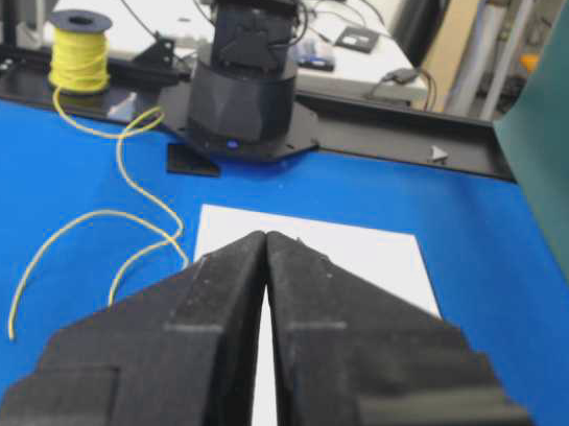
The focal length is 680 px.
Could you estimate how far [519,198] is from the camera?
78.7 centimetres

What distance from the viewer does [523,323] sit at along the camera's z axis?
0.588m

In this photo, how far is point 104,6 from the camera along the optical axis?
1.202m

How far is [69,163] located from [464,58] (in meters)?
2.148

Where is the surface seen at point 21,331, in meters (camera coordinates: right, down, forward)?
(-0.191, 0.086, 0.488)

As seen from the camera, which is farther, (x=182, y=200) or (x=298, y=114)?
(x=298, y=114)

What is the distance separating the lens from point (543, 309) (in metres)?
0.611

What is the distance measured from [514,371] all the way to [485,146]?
43.5 centimetres

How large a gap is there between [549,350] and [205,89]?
1.361ft

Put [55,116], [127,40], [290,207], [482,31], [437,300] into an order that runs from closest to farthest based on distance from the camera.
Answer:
[437,300], [290,207], [55,116], [127,40], [482,31]

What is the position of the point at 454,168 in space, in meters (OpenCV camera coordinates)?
(0.205, -0.054, 0.823)

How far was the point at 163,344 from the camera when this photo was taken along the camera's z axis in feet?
0.256

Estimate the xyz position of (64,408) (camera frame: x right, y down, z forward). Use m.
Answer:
(-0.022, 0.020, 0.068)

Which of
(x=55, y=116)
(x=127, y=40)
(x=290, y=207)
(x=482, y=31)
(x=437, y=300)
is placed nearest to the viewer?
(x=437, y=300)

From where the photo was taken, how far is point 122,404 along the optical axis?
6.9 cm

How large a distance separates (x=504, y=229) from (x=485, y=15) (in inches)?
77.06

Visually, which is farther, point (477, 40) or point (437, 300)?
point (477, 40)

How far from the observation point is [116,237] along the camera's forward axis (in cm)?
60.2

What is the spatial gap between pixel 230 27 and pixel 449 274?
0.313 m

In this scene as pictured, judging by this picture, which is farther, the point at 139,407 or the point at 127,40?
the point at 127,40

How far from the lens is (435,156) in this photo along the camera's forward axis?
85.1cm

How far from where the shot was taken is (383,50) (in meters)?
1.230

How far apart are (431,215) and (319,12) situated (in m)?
0.780
